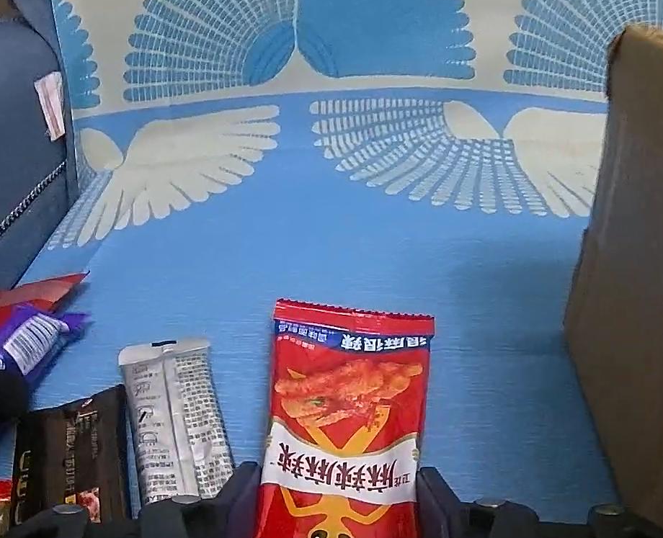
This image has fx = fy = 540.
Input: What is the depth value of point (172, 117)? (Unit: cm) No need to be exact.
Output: 42
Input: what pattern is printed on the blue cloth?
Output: It has white and blue wing or feather-like shapes on it.
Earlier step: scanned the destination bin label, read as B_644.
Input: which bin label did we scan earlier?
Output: B_644
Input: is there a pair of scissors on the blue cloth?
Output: No, there are no scissors in view.
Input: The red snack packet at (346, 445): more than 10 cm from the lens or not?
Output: yes
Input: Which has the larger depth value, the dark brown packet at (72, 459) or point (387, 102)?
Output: point (387, 102)
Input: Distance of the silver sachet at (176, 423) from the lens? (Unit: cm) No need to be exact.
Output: 18
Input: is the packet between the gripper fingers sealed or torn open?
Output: Looks sealed
